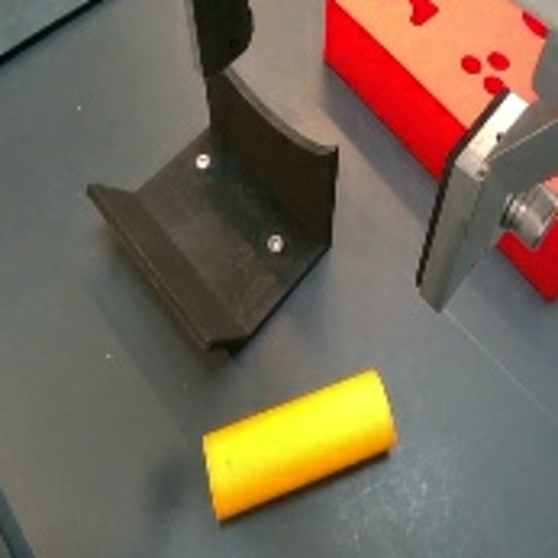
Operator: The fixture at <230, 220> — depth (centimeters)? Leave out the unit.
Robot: 34.4
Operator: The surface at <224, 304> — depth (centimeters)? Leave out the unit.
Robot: 31.9
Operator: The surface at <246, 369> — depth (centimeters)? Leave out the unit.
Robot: 30.9
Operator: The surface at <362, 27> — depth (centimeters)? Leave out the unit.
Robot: 35.9
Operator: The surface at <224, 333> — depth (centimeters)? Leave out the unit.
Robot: 29.4
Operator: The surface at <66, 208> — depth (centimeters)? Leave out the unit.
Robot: 36.1
